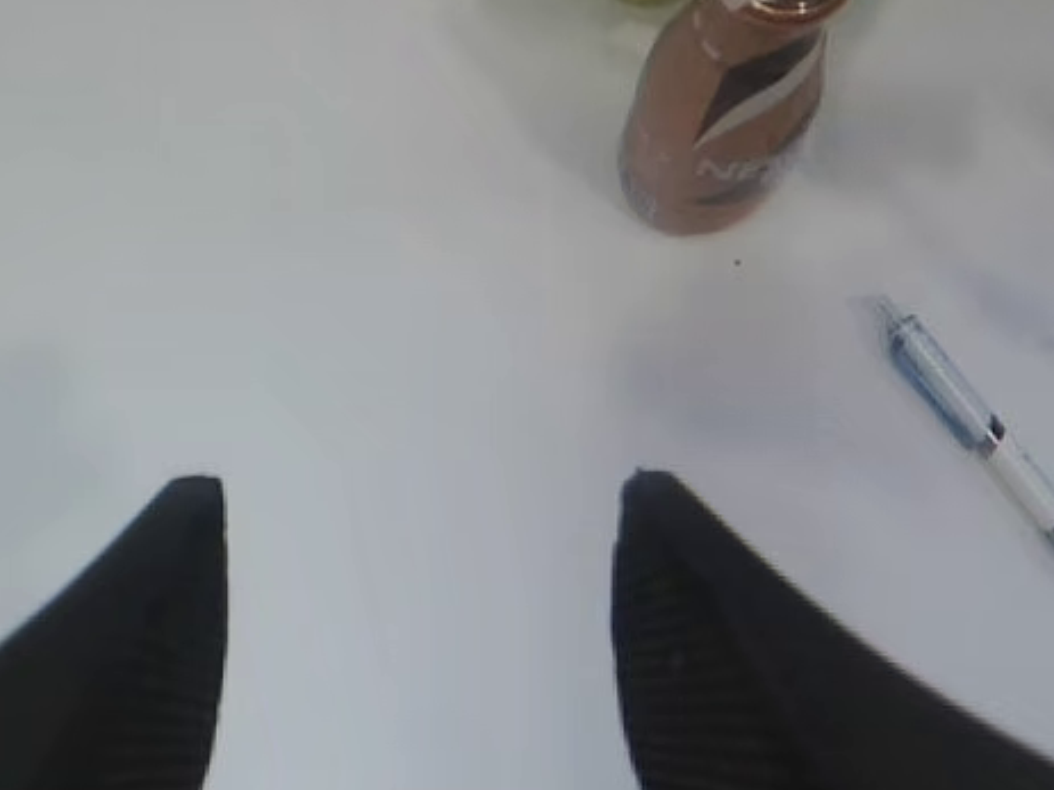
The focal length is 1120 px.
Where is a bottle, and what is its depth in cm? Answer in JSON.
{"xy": [727, 96], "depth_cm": 33.8}
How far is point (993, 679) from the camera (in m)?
0.365
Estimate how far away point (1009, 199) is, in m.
0.427
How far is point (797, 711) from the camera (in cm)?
7.5
